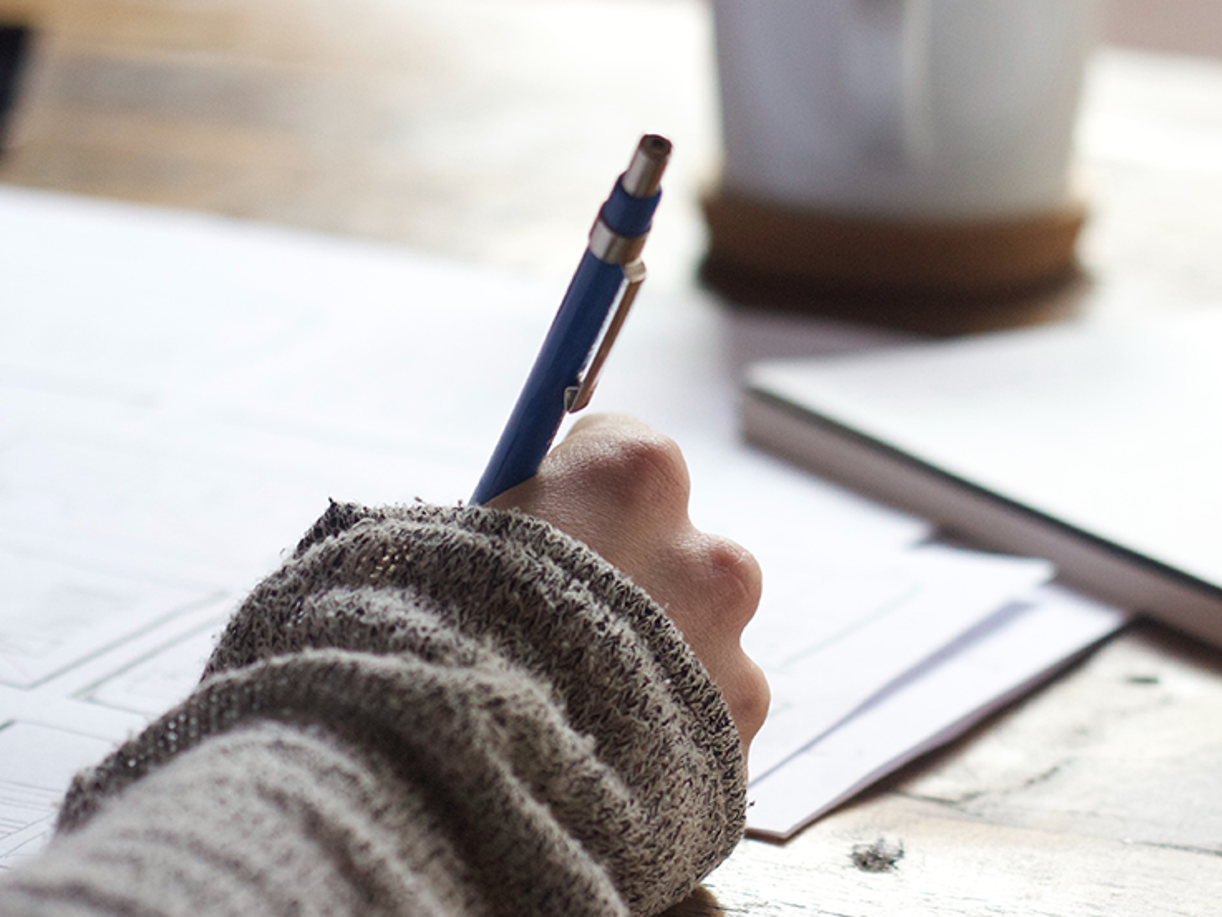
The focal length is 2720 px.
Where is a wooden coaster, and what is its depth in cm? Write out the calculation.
Position in the image: (894, 266)
Endpoints: (710, 254), (1085, 282)
Span in the image = sqrt((1085 - 710)^2 + (282 - 254)^2) = 376 px
Physical span: about 9.9 cm
Distance from the camera = focal length * physical span / span in the image = 2720 * 9.9 / 376 = 71.6 cm
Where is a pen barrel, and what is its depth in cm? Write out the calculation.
Position in the image: (551, 378)
Endpoints: (480, 503), (642, 229)
Span in the image = sqrt((642 - 480)^2 + (503 - 229)^2) = 318 px
Physical span: about 5.4 cm
Distance from the camera = focal length * physical span / span in the image = 2720 * 5.4 / 318 = 46.2 cm
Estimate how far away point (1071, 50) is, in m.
0.699
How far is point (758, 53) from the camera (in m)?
0.698
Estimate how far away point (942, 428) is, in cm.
58.6
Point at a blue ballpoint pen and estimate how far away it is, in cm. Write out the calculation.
Position in the image: (581, 324)
Endpoints: (478, 503), (665, 141)
Span in the image = sqrt((665 - 478)^2 + (503 - 141)^2) = 407 px
Physical span: about 6.8 cm
Distance from the camera = focal length * physical span / span in the image = 2720 * 6.8 / 407 = 45.4 cm
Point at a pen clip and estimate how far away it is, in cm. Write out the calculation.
Position in the image: (606, 342)
Endpoints: (572, 410), (640, 264)
Span in the image = sqrt((640 - 572)^2 + (410 - 264)^2) = 161 px
Physical span: about 2.7 cm
Distance from the camera = focal length * physical span / span in the image = 2720 * 2.7 / 161 = 45.6 cm
